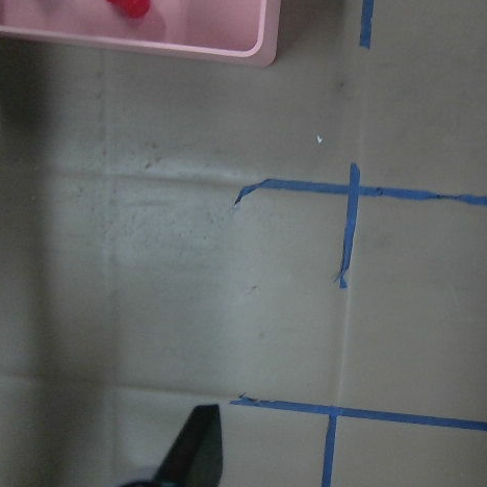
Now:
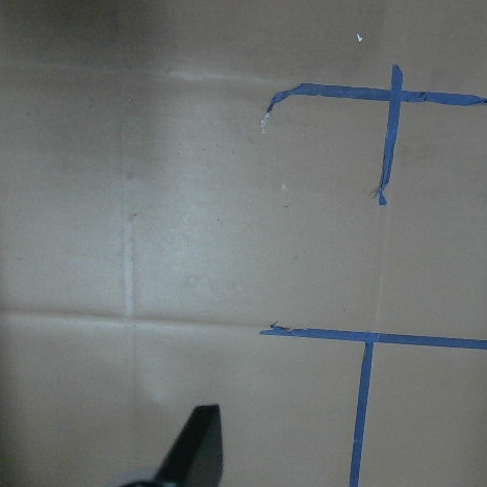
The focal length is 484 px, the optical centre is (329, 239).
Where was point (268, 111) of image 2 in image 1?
[237, 202]
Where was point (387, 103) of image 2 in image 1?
[346, 197]
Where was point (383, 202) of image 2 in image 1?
[343, 285]
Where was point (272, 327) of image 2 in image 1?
[240, 397]
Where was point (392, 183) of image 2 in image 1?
[352, 269]
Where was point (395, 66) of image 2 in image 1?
[353, 164]
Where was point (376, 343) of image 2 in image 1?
[339, 417]
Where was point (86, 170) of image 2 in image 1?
[74, 251]
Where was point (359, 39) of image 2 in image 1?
[319, 140]
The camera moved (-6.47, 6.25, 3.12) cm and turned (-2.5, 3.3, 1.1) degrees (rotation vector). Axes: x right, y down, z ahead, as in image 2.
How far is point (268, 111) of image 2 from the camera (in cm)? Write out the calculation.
In image 1: (237, 202)
Lens distortion: small
With the camera's turn undone = (237, 202) rotated by (2.5, -3.3, -1.1) degrees = (206, 182)
Parallax in y = 182 − 111 = 71 px
Pixels from centre = 182 − 239 = -57 px
Depth = (focal length × move down − pixels from centre × move ahead) ÷ parallax = (484 × 6.25 − (-57) × 3.12) ÷ 71 = (3025 − (-177.84)) ÷ 71 = 3202.84 ÷ 71 = 45.1 cm
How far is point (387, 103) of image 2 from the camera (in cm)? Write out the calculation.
In image 1: (346, 197)
Lens distortion: small
With the camera's turn undone = (346, 197) rotated by (2.5, -3.3, -1.1) degrees = (317, 176)
Parallax in y = 176 − 103 = 73 px
Pixels from centre = 176 − 239 = -63 px
Depth = (focal length × move down − pixels from centre × move ahead) ÷ parallax = (484 × 6.25 − (-63) × 3.12) ÷ 73 = (3025 − (-196.56)) ÷ 73 = 3221.56 ÷ 73 = 44.1 cm
